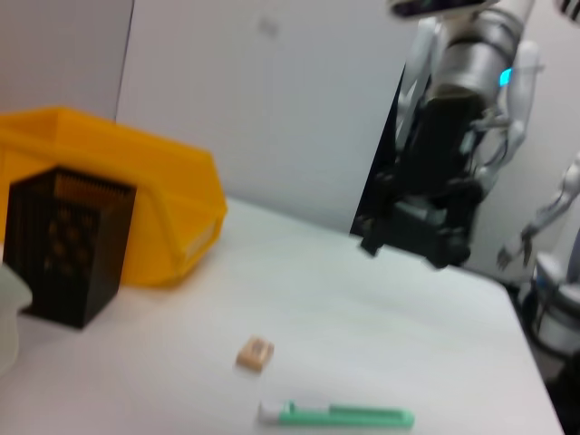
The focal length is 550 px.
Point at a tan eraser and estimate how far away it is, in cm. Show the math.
Pixel: (256, 352)
Edges: (243, 347), (267, 361)
Size in the image = sqrt((267 - 243)^2 + (361 - 347)^2) = 28 px
Physical size: about 2.3 cm
Depth = focal length * physical size / size in the image = 550 * 2.3 / 28 = 45.2 cm
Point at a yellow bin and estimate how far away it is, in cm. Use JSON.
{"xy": [179, 201], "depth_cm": 60.7}
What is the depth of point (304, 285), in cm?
62.0
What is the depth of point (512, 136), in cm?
217.6
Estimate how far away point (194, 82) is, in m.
0.827
